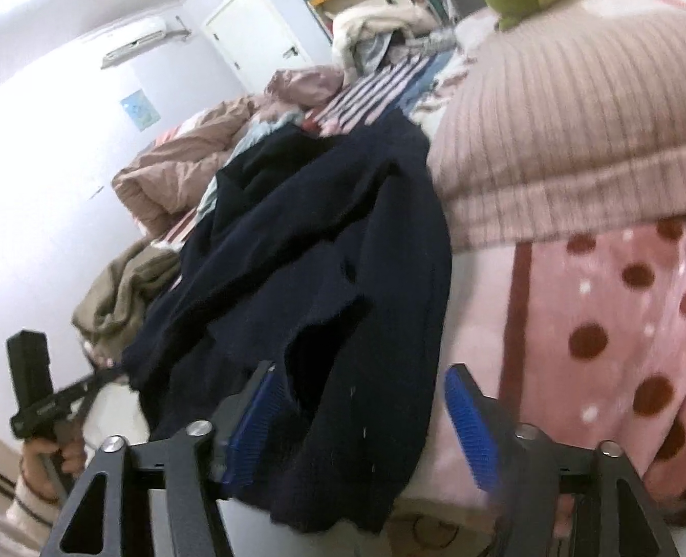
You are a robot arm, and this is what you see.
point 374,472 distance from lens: 13.3 centimeters
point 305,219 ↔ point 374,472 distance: 22.1 centimeters
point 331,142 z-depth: 47.0 centimeters
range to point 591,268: 12.4 centimeters
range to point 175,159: 91.8 centimeters
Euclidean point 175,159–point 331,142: 74.0 centimeters
